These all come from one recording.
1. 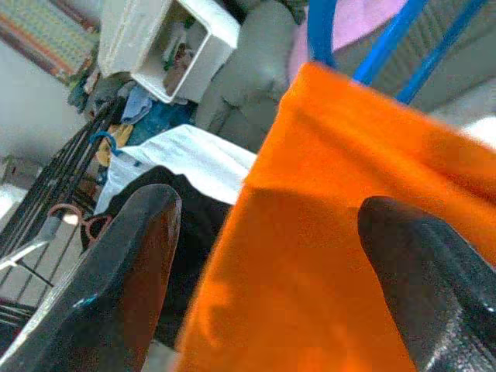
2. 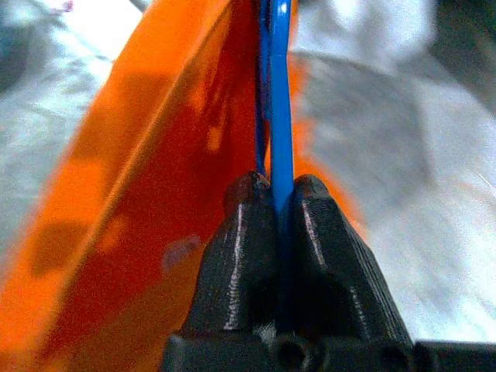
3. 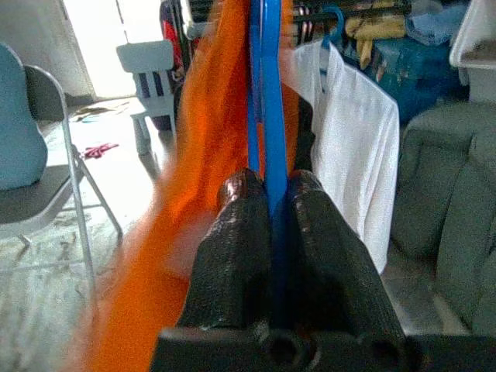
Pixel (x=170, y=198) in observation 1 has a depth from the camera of 9 cm.
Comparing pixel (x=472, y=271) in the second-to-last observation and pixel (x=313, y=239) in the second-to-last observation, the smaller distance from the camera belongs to pixel (x=313, y=239) in the second-to-last observation.
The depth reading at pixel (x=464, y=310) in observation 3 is 85 cm.
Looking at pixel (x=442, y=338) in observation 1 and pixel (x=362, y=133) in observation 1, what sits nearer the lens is pixel (x=442, y=338) in observation 1.
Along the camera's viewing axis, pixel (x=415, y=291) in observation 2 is 68 cm out.
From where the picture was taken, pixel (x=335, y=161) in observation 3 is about 76 cm away.
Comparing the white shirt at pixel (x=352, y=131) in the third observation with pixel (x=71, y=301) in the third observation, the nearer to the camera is the white shirt at pixel (x=352, y=131) in the third observation.
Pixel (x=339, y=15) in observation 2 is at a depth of 73 cm.
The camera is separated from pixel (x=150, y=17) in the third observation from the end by 111 cm.
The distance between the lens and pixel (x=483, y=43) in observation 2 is 86 cm.
